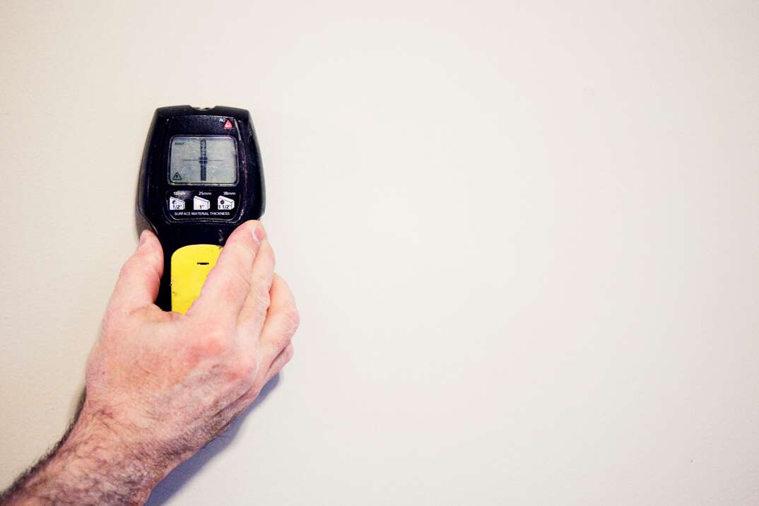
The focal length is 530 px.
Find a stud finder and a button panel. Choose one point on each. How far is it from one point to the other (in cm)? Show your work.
Stud finder: at (196, 190), depth ≈ 34.7 cm
Button panel: at (202, 204), depth ≈ 34.7 cm
Gap across the image ≈ 1.0 cm
Depth gap = 34.7 - 34.7 = 0.0 cm
Distance = √(gap across the image² + depth gap²) = √(1.0² + 0.0²) = 1.0 cm
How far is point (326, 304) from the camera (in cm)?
39.5
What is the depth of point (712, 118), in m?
0.457
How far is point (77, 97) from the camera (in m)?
0.364
